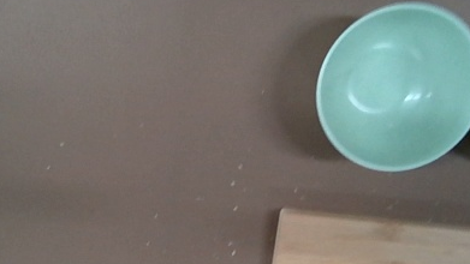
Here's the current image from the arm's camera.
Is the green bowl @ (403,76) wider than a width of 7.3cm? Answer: Yep
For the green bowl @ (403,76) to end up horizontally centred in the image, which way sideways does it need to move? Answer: Left
